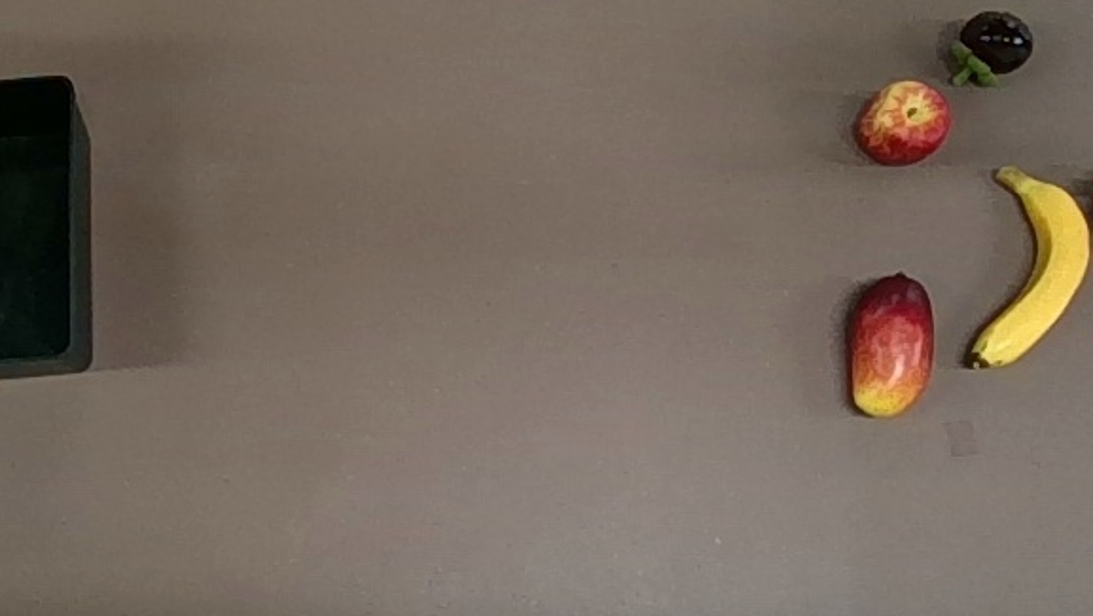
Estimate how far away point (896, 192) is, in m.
1.117
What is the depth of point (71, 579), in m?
1.009
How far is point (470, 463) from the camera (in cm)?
103.7
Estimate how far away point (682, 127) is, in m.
1.140
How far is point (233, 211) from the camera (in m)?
1.112
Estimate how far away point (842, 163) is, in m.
1.123
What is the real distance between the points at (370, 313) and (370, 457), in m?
0.125
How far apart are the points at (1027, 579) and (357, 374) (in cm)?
57.3
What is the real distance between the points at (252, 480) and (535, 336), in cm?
27.1
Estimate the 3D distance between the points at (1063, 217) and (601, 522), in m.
0.484
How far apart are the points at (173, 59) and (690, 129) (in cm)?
48.5
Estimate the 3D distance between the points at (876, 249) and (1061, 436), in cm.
21.4
